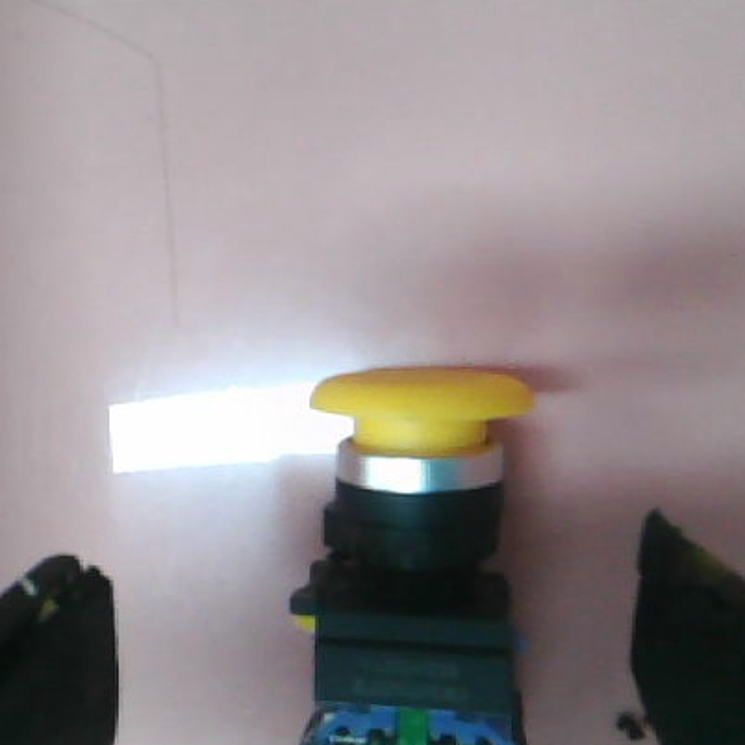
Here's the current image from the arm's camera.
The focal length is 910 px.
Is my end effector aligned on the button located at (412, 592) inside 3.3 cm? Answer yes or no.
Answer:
Yes
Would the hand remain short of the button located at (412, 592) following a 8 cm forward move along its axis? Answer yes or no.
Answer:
No
